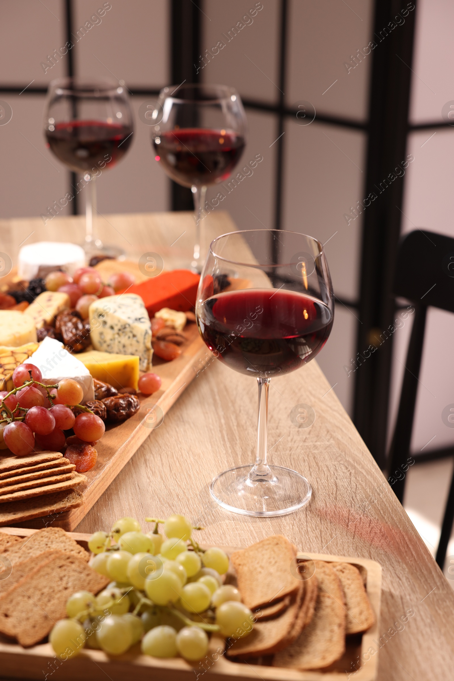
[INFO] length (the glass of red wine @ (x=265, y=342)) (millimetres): 203
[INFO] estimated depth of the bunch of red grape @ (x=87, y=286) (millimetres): 1011
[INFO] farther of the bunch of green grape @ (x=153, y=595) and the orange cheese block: orange cheese block
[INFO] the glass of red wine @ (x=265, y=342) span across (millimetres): 86
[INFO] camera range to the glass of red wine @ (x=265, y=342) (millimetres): 711
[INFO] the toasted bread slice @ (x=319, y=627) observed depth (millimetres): 610
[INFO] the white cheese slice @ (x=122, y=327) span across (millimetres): 58
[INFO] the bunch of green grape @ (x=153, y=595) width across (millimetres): 108
